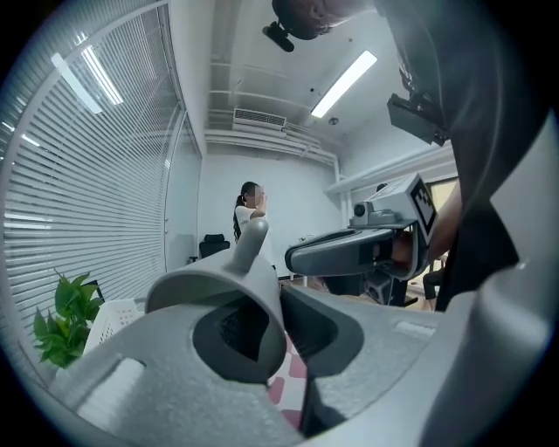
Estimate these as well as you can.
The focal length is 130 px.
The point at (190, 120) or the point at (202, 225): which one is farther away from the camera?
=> the point at (202, 225)
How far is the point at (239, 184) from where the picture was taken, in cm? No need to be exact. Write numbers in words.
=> two hundred forty-eight centimetres
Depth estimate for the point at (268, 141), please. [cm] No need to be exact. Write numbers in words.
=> two hundred thirty-four centimetres
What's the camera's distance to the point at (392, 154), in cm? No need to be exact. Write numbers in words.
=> one hundred eighty centimetres
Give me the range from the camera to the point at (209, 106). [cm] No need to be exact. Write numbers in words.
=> one hundred eighty centimetres
